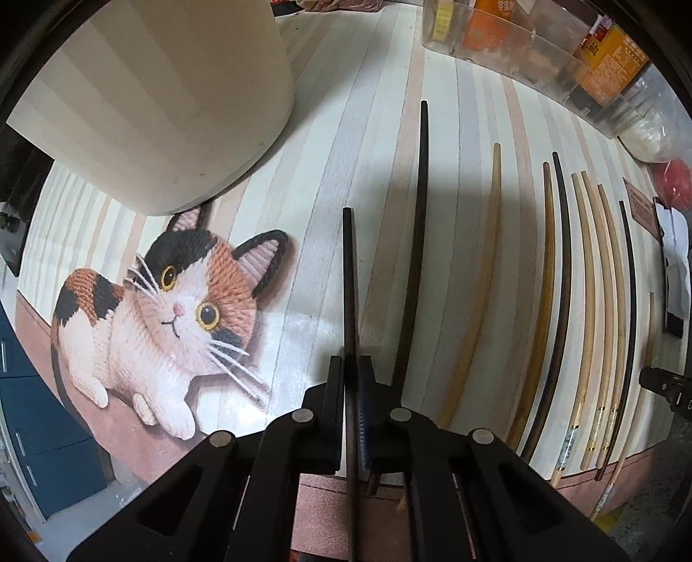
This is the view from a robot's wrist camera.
How distant is the knitted calico kitten at (173, 311) from the glossy striped tablecloth at (329, 130) in millimetres? 148
Where along the depth axis is the glossy striped tablecloth at (329, 130), counting from the camera in millimetres? 143
Camera-to-surface at (305, 142) range in millimetres? 143
Say how far the surface at (265, 266) is from the surface at (305, 142). I need it in millimetres. 81
distance camera the knitted calico kitten at (173, 311)
I need it in millimetres. 136
What's the depth to the surface at (507, 97) in millimetres? 145
i need the depth for the surface at (331, 375)
I need it in millimetres. 103
